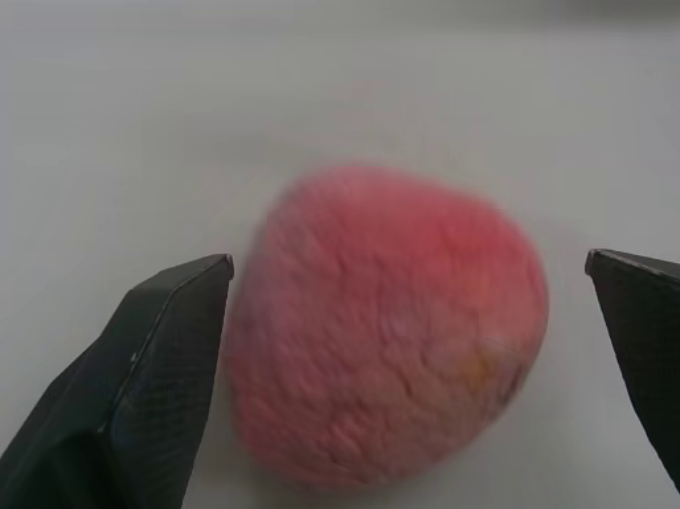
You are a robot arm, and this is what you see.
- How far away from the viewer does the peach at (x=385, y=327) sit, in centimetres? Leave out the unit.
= 8.4
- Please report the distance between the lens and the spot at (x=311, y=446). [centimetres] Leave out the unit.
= 8.4
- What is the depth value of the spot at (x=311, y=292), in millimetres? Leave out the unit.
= 89
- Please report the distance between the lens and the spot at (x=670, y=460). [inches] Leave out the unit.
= 3.0
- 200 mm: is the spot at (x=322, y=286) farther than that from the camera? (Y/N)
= N
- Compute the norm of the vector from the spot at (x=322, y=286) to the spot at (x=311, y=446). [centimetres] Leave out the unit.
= 2.6
